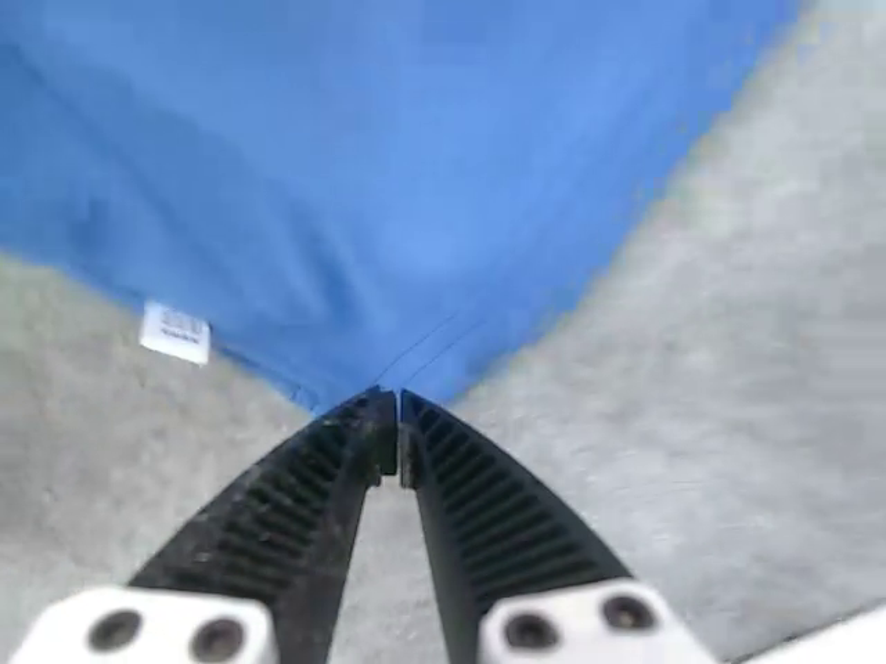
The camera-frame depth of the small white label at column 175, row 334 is 17.7 centimeters.
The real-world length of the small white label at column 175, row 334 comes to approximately 1.9 centimeters.
